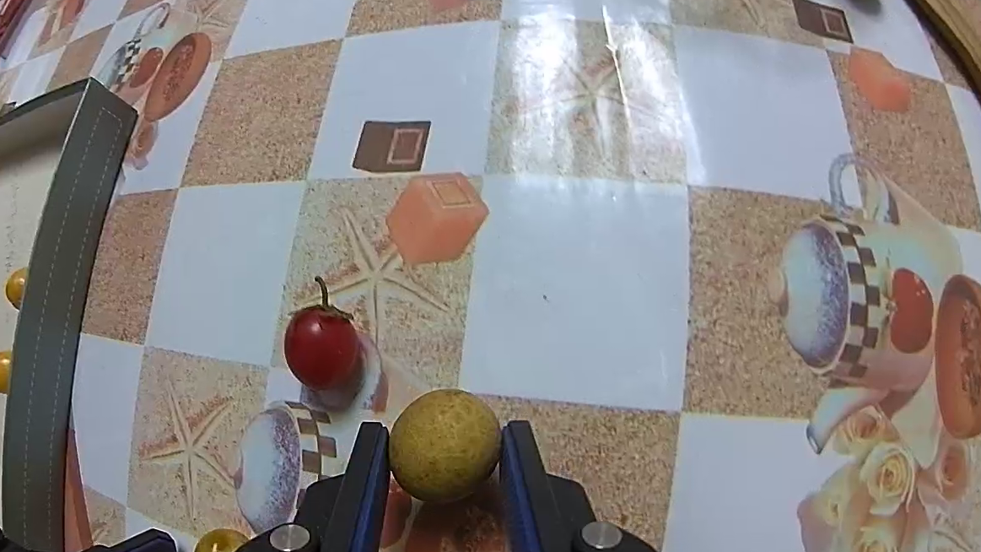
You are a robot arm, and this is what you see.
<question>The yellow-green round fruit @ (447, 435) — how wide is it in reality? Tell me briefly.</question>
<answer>Probably around 2.5cm.</answer>
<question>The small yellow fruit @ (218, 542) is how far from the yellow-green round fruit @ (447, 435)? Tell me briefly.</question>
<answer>Roughly 9.2cm.</answer>
